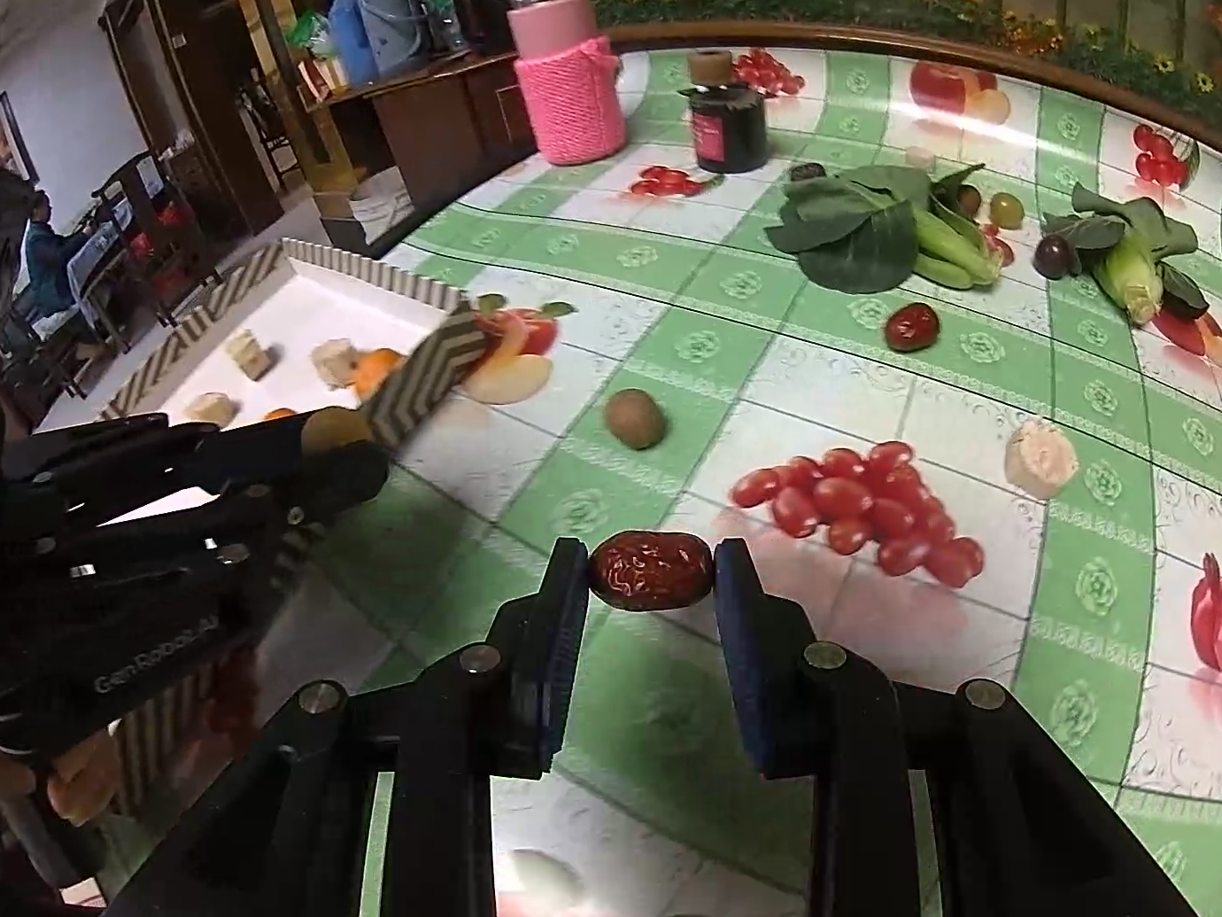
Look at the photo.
[request] Between the orange at column 383, row 361 and the image centre, which has the smaller pixel x-coordinate, the object or the centre?
[reply] the object
[request] From the viewpoint of someone standing in front of the camera but facing away from the lens, on which side, left or right, does the wrinkled dark-red date sit relative to the orange at column 383, row 361?
[reply] right
[request] Suppose the picture is drawn on a screen starting at its top row. Which shows up first, the orange at column 383, row 361 or the dark jar?
[reply] the dark jar
[request] Suppose a sound pulse were emitted from the camera. Which would it hit sooner, the brown round fruit at column 634, row 417 or the dark jar?
[reply] the brown round fruit
